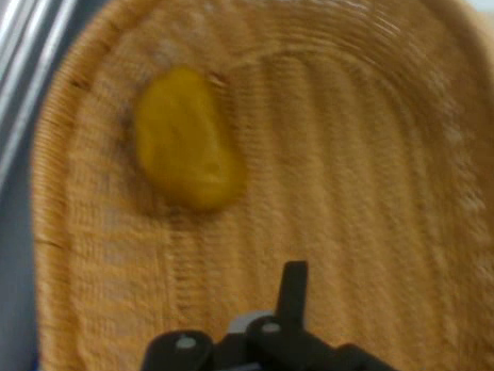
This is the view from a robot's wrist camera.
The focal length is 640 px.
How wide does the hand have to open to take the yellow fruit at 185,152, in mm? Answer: 56
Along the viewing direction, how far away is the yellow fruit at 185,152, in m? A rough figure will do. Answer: 0.37
